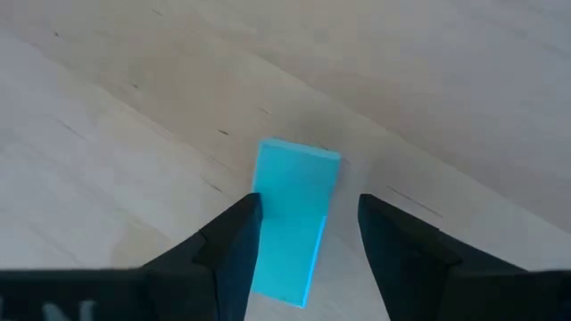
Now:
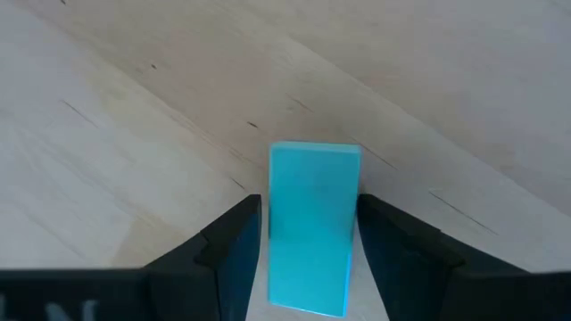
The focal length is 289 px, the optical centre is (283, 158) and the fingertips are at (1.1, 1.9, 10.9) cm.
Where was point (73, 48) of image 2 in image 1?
[68, 75]
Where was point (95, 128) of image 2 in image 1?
[87, 144]
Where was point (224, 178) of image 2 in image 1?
[203, 184]
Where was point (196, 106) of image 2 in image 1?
[176, 120]
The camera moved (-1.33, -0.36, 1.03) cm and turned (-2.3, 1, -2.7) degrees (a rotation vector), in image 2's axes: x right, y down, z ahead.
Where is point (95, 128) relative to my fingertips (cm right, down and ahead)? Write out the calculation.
In image 1: (87, 144)
Lens distortion: small
Corrected for the turn = (87, 144) rotated by (2.3, -1, 2.7) degrees = (80, 123)
Disparity in x = 80 − 95 = -15 px
Pixels from centre = 80 − 283 = -203 px
Depth = (focal length × move right − pixels from centre × move ahead) / disparity = (289 × (-1.33) − (-203) × 1.03) / (-15) = (-384.37 − (-209.09)) / (-15) = -175.28 / (-15) = 11.7 cm
Right of the camera = (x − centre x) × depth / focal length = (95 − 283) × 11.7 / 289 = -7.6 cm
Down from the camera = (y − centre y) × depth / focal length = (128 − 158) × 11.7 / 289 = -1.2 cm
From the fingertips = (right, down, depth) − fingertips = (-7.6, -1.2, 11.7) − (1.1, 1.9, 10.9) = (-8.7, -3.1, 0.8) cm
If I closed now, would that point be between the fingertips? no
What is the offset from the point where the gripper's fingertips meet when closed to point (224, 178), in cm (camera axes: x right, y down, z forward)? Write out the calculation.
In image 1: (203, 184)
Lens distortion: small
Corrected for the turn = (203, 184) rotated by (2.3, -1, 2.7) degrees = (197, 169)
Disparity in x = 197 − 224 = -27 px
Pixels from centre = 197 − 283 = -86 px
Depth = (focal length × move right − pixels from centre × move ahead) / disparity = (289 × (-1.33) − (-86) × 1.03) / (-27) = (-384.37 − (-88.58)) / (-27) = -295.79 / (-27) = 11.0 cm
Right of the camera = (x − centre x) × depth / focal length = (224 − 283) × 11.0 / 289 = -2.2 cm
Down from the camera = (y − centre y) × depth / focal length = (178 − 158) × 11.0 / 289 = 0.8 cm
From the fingertips = (right, down, depth) − fingertips = (-2.2, 0.8, 11.0) − (1.1, 1.9, 10.9) = (-3.3, -1.1, 0.1) cm
If I closed now, would that point be between the fingertips? maybe
